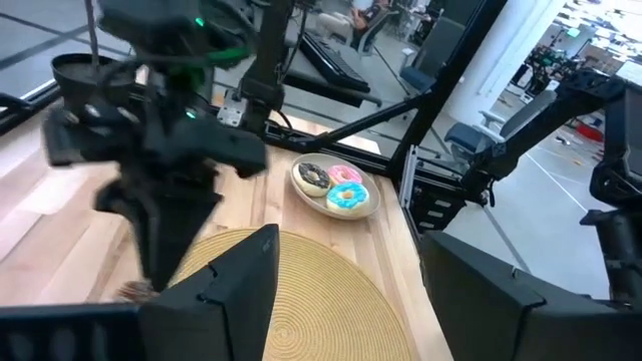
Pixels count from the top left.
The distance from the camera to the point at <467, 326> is 7.8 centimetres.
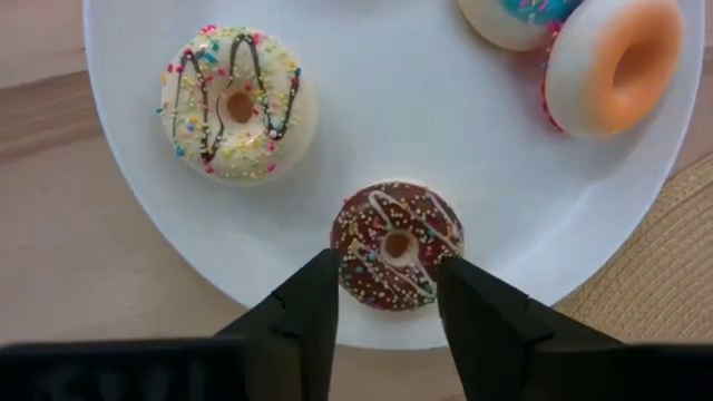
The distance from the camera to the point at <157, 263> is 13.3 centimetres.
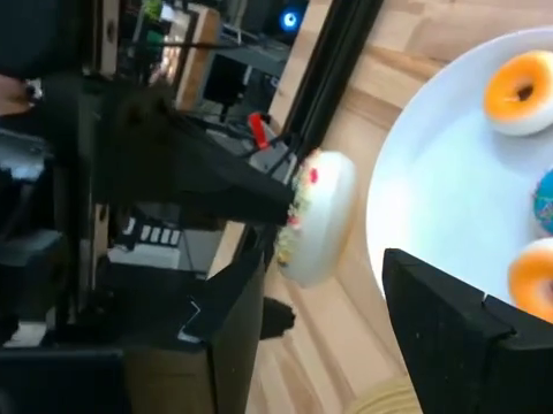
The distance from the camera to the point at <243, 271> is 8.8 centimetres.
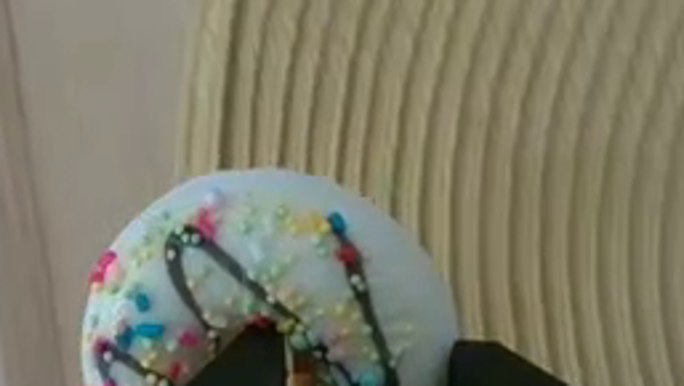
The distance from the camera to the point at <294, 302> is 9.7 centimetres.
